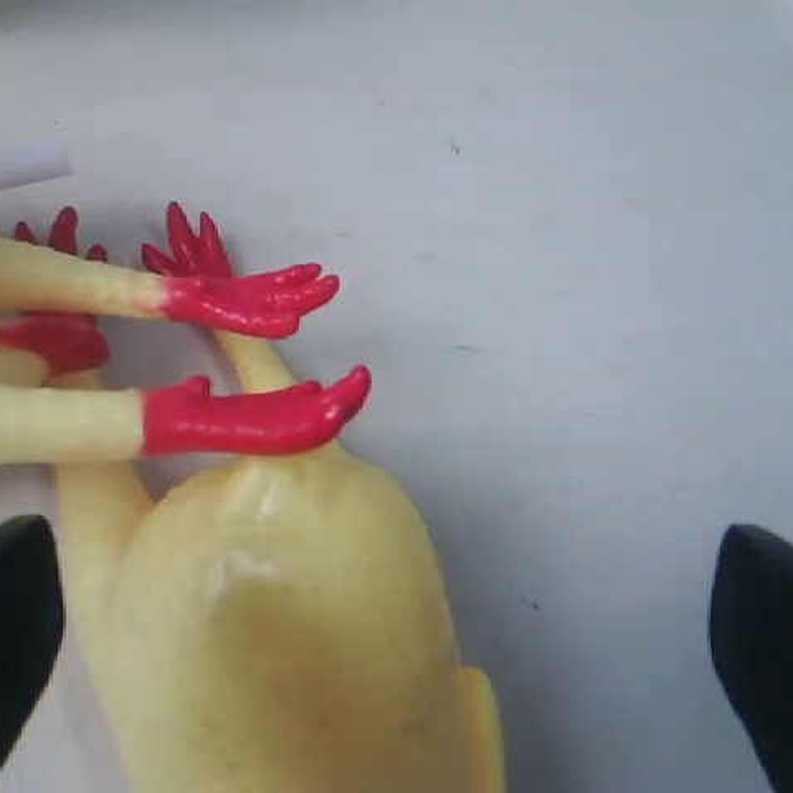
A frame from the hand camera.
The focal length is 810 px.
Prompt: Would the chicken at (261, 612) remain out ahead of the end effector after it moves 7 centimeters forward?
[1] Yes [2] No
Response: [2]

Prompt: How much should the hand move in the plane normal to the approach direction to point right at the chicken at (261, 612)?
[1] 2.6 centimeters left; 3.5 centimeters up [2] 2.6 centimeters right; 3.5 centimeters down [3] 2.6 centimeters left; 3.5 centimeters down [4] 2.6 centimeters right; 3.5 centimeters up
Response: [3]

